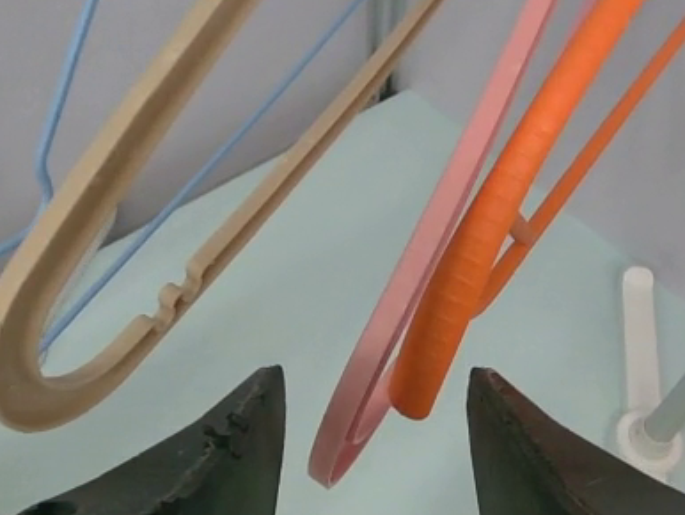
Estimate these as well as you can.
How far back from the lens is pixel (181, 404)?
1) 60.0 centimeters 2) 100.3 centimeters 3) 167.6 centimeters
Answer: 1
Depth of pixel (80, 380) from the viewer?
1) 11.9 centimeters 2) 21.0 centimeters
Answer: 2
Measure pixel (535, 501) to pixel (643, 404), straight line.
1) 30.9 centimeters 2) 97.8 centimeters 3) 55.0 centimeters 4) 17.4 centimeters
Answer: 3
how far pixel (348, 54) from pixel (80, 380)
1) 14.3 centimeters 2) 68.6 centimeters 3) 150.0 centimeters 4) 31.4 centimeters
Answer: 2
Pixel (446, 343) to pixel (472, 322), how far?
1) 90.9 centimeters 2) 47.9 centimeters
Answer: 2
